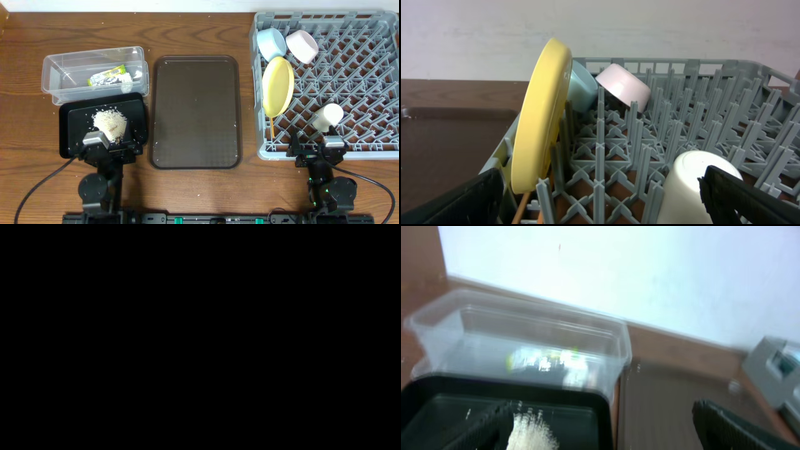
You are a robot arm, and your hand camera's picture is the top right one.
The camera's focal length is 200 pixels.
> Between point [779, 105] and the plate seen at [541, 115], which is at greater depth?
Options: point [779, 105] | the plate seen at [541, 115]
point [779, 105]
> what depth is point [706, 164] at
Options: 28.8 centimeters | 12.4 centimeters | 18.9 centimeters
18.9 centimeters
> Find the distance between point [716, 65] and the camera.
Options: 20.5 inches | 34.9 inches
20.5 inches
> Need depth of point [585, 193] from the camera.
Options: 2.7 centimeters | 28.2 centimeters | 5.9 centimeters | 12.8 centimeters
28.2 centimeters
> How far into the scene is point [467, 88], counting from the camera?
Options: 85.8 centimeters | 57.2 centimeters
57.2 centimeters
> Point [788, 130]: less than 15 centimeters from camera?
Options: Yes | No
No
